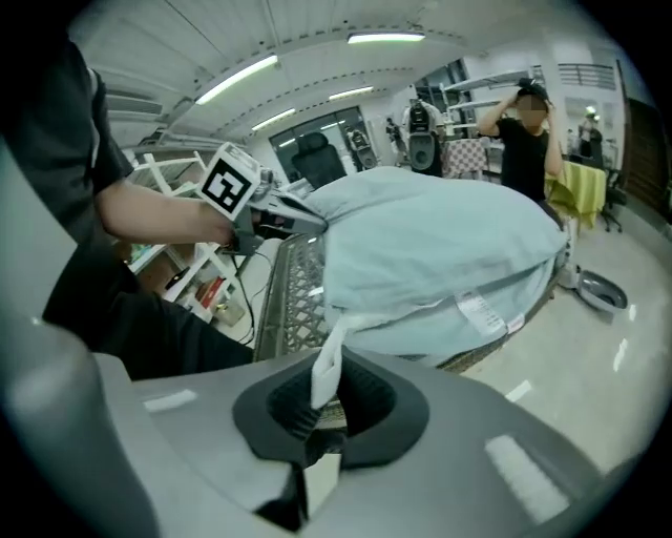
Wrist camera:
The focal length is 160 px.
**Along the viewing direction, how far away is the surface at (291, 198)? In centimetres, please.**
~25.3 centimetres

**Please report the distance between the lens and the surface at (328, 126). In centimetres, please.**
~449.4 centimetres

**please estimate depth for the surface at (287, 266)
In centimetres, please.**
~51.0 centimetres

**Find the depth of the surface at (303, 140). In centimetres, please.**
~114.9 centimetres

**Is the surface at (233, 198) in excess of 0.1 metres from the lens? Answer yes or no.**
yes

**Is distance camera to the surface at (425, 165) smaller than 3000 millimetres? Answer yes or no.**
yes

